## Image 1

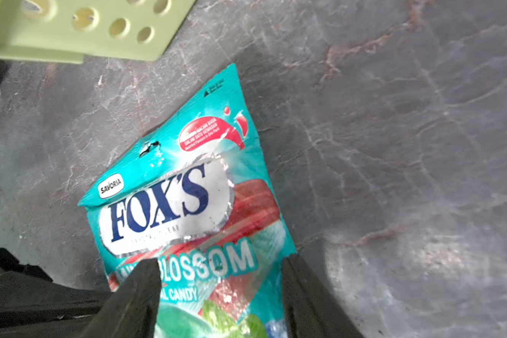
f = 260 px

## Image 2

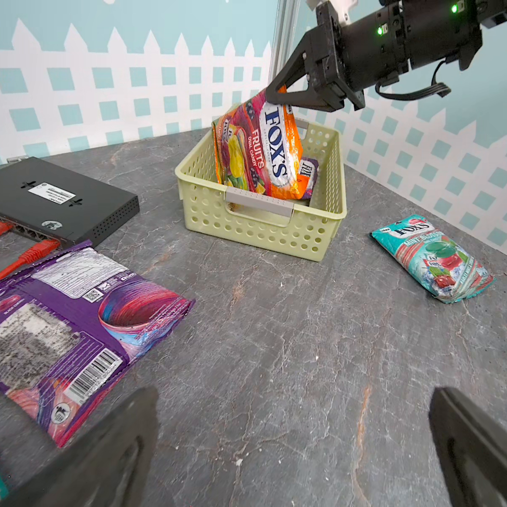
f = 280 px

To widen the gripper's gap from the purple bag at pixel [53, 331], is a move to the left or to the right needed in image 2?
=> right
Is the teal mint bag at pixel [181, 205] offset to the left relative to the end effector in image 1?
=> yep
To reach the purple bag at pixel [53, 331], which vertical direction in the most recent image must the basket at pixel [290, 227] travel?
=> down
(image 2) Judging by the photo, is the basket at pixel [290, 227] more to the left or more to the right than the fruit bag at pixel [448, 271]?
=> left
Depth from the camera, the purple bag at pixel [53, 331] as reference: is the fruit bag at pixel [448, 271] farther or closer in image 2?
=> farther
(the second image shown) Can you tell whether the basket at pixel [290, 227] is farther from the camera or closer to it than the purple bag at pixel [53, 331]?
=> farther
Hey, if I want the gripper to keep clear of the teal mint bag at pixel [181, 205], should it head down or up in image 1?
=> down
